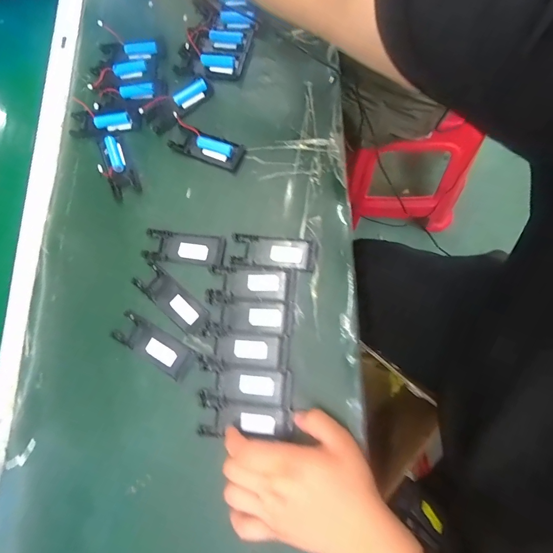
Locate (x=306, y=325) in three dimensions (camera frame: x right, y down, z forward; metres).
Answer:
(0.034, 0.056, 0.405)

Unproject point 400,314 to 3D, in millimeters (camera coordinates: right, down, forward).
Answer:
(199, 60, 567)

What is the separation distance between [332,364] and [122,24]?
2.070 ft

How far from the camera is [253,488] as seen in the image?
1.078 ft

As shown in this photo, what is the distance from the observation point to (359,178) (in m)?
1.008

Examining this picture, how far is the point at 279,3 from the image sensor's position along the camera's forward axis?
0.325 m

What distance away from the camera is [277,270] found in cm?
42.6

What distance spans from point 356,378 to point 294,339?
3.09 inches

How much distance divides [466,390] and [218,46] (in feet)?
2.056

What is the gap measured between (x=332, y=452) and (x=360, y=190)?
2.729 feet

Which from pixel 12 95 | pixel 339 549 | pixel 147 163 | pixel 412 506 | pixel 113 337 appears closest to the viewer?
pixel 339 549

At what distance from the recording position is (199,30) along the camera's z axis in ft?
1.717

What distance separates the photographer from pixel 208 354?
1.341 ft

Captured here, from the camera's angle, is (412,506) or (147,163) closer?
(412,506)

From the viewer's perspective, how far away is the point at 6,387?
1.452 ft

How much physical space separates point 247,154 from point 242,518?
1.365 ft

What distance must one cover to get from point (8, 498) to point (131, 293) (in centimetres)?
25.3

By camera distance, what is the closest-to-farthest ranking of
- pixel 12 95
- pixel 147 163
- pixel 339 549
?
1. pixel 339 549
2. pixel 147 163
3. pixel 12 95

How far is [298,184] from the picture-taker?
45.0 cm

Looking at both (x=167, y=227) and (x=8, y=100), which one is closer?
(x=167, y=227)

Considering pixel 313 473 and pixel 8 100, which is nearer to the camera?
pixel 313 473

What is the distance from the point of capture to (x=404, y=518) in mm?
343

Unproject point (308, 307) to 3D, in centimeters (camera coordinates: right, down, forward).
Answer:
(3.8, 3.6, 41.0)
